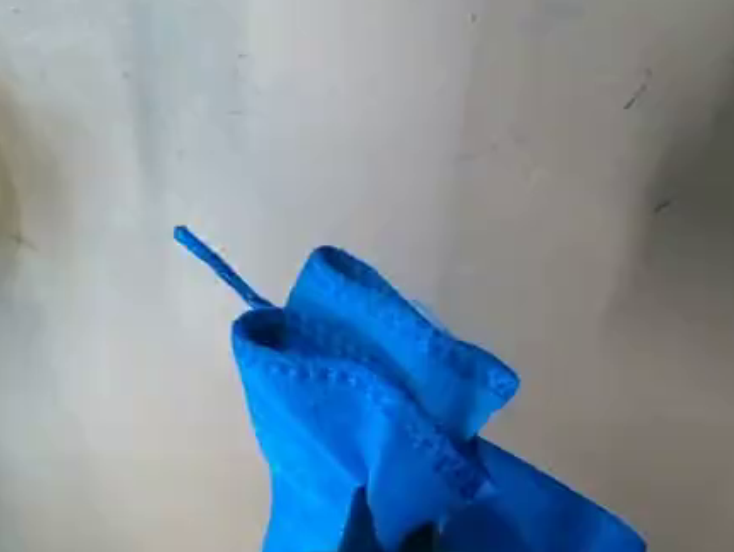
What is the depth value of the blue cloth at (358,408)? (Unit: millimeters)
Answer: approx. 136 mm
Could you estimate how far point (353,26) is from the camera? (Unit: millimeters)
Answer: approx. 319 mm
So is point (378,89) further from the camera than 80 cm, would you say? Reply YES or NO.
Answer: NO
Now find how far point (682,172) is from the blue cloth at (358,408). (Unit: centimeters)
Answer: approx. 25.0 cm
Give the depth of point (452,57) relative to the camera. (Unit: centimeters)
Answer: approx. 31.5 cm
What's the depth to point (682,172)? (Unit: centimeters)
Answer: approx. 31.3 cm
